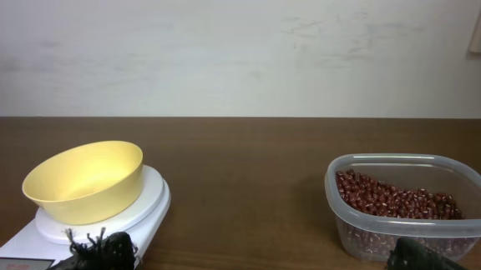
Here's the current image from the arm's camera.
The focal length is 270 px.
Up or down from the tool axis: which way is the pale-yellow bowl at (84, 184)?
Down.
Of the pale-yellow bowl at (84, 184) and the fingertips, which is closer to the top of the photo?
The pale-yellow bowl at (84, 184).
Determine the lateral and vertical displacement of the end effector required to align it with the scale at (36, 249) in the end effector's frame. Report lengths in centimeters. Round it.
24 centimetres to the left and 14 centimetres down.
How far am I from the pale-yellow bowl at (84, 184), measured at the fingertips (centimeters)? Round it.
34 centimetres.
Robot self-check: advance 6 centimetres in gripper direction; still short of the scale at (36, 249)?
Yes.
